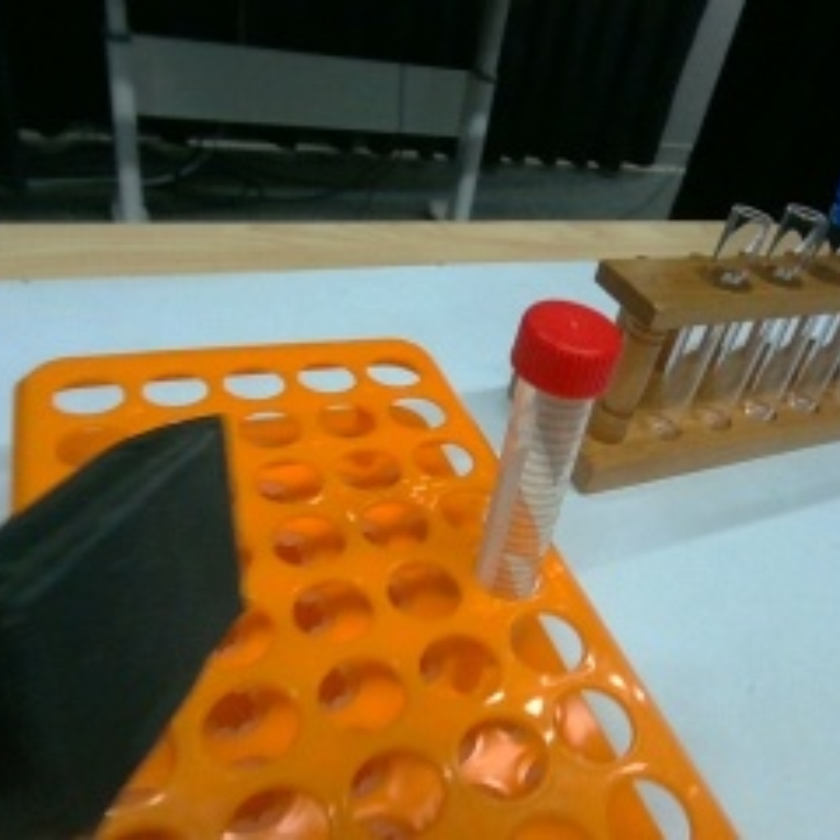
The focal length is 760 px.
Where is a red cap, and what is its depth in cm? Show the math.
Position in the image: (568, 351)
Edges: (519, 325), (609, 370)
Apparent size = √((609 - 519)² + (370 - 325)²) = 101 px
Physical size ≈ 2.0 cm
Distance = focal length · physical size / apparent size = 760 · 2.0 / 101 = 15.0 cm
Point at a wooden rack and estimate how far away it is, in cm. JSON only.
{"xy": [785, 299], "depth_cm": 28.7}
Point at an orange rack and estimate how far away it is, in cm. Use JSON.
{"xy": [309, 579], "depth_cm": 17.9}
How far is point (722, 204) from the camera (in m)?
1.486
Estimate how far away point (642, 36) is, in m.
2.436
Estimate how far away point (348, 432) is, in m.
0.236
